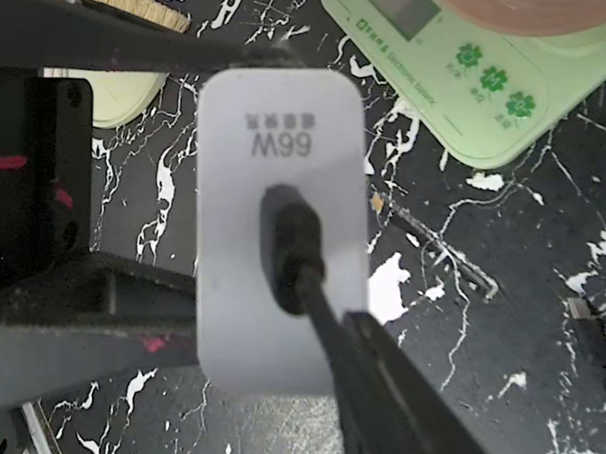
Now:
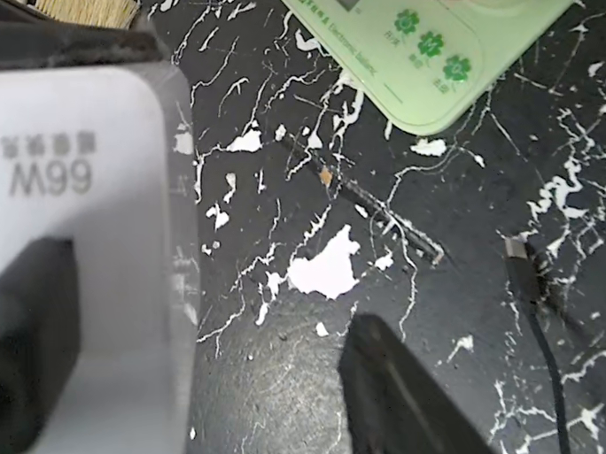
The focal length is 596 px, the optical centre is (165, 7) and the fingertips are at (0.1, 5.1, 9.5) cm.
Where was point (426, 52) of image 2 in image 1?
[488, 87]
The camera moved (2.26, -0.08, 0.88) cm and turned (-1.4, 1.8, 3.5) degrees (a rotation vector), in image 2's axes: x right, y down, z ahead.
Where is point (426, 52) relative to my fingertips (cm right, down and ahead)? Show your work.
Same point in image 1: (488, 87)
Lens distortion: small
Corrected for the turn = (488, 87) rotated by (1.4, -1.8, -3.5) degrees = (467, 52)
Disparity in x = 467 - 426 = 41 px
Pixels from centre = 467 - 165 = 302 px
Depth = (focal length * move right - pixels from centre * move ahead) / disparity = (596 * 2.26 - 302 * 0.88) / 41 = (1346.96 - 265.76) / 41 = 1081.2 / 41 = 26.4 cm
Right of the camera = (x - centre x) * depth / focal length = (426 - 165) * 26.4 / 596 = 11.6 cm
Down from the camera = (y - centre y) * depth / focal length = (52 - 7) * 26.4 / 596 = 2.0 cm
From the fingertips = (right, down, depth) - fingertips = (11.6, 2.0, 26.4) - (0.1, 5.1, 9.5) = (11.5, -3.1, 16.9) cm
Between the fingers? no
